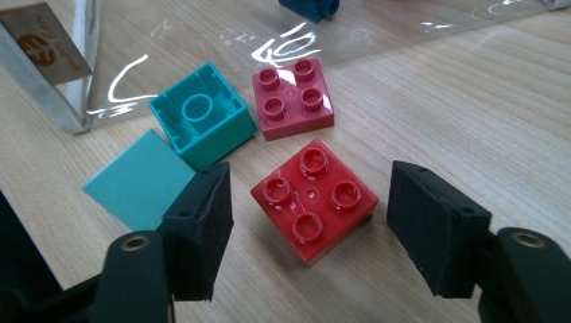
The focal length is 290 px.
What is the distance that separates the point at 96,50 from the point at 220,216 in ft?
0.512

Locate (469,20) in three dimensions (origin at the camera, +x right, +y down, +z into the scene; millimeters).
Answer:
(88, -67, 138)

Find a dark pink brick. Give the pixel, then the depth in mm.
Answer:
(292, 97), 126 mm

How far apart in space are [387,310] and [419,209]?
0.044 m

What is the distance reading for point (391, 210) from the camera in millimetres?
105

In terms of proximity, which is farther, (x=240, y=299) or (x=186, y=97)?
(x=186, y=97)

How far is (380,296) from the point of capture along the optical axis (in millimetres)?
100

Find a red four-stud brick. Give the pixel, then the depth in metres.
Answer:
(314,202), 0.098 metres

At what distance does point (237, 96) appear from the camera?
11.4 cm

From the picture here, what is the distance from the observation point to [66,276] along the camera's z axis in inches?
4.78

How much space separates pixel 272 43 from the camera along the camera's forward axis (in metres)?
0.153

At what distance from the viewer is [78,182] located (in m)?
0.139

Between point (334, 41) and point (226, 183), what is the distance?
0.321ft

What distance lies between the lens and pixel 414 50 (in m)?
0.138

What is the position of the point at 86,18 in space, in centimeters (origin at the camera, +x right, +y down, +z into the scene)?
(-12.4, -9.0, 18.2)

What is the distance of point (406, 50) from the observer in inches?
5.45

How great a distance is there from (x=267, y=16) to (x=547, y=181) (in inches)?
5.81

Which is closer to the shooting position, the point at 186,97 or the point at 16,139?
the point at 186,97

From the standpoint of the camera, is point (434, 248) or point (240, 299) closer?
point (434, 248)

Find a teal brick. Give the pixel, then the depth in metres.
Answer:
(202,115), 0.125 metres
